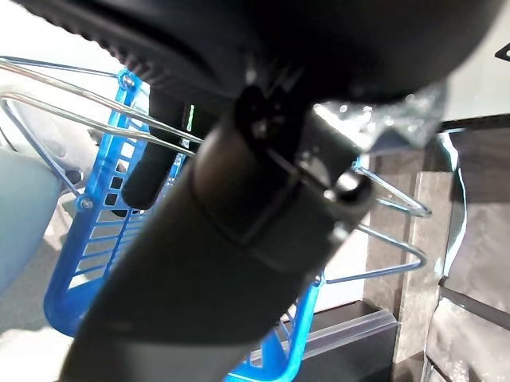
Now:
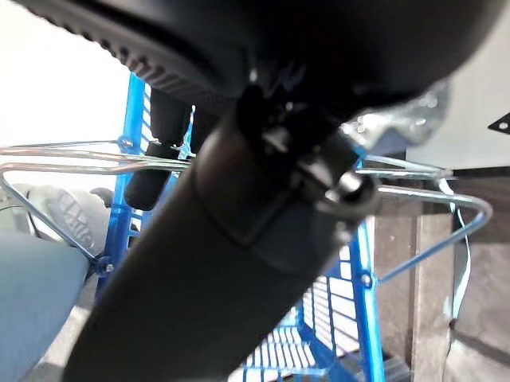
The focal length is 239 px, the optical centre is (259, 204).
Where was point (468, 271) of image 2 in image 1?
[463, 231]
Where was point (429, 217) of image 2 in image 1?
[429, 174]
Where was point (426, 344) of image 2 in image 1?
[415, 298]
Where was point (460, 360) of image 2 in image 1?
[447, 316]
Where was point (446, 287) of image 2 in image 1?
[440, 246]
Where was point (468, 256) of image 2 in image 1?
[465, 216]
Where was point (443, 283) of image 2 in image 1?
[437, 242]
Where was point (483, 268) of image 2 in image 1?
[478, 228]
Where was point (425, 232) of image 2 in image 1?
[423, 189]
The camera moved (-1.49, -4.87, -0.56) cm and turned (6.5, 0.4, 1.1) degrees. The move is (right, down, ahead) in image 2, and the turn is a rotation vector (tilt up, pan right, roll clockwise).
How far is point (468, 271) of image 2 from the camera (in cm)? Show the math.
Same point in image 1: (463, 231)
Lens distortion: small
With the camera's turn undone = (463, 231) rotated by (-6.5, -0.4, -1.1) degrees = (465, 255)
Disparity in y = 255 - 271 = -16 px
Pixels from centre = 255 - 204 = 51 px
Depth = (focal length · move down - pixels from centre · move ahead) / disparity = (239 · (-4.87) - 51 · (-0.56)) / (-16) = (-1163.93 - (-28.56)) / (-16) = -1135.37 / (-16) = 71.0 cm
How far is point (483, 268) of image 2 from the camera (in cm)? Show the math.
Same point in image 1: (478, 228)
Lens distortion: small
With the camera's turn undone = (478, 228) rotated by (-6.5, -0.4, -1.1) degrees = (479, 251)
Disparity in y = 251 - 268 = -17 px
Pixels from centre = 251 - 204 = 47 px
Depth = (focal length · move down - pixels from centre · move ahead) / disparity = (239 · (-4.87) - 47 · (-0.56)) / (-17) = (-1163.93 - (-26.32)) / (-17) = -1137.61 / (-17) = 66.9 cm
